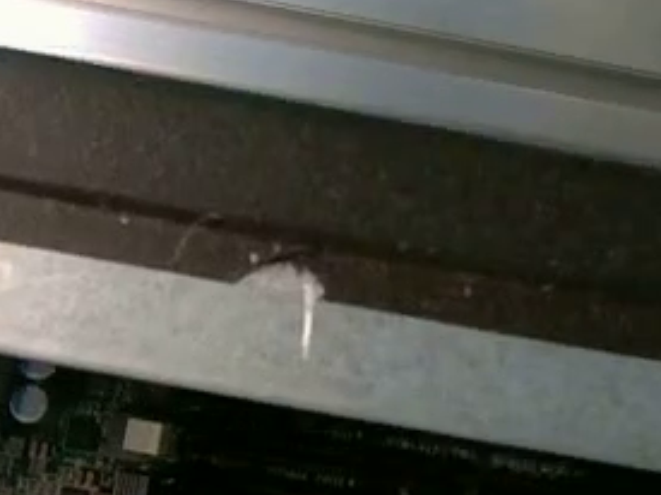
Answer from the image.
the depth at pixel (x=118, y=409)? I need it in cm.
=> 21.1 cm.
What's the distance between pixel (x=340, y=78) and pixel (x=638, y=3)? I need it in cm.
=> 8.0 cm.
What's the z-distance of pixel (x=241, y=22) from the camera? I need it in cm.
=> 24.3 cm.
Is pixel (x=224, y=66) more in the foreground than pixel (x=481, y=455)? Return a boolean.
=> False
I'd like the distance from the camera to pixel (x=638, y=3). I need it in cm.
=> 24.0 cm.
